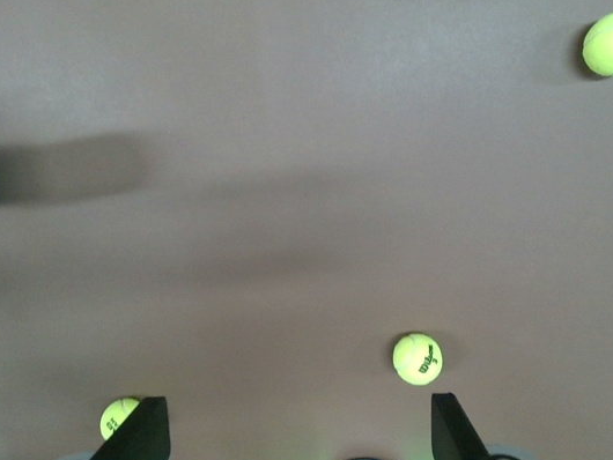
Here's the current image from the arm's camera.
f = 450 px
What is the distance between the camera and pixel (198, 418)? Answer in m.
approximately 0.731 m

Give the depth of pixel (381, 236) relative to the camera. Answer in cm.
approximately 61.2 cm

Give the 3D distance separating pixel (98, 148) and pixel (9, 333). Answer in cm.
approximately 34.9 cm

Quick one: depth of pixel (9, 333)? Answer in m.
approximately 0.728 m

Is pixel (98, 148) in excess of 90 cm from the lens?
no

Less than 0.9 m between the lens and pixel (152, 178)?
yes

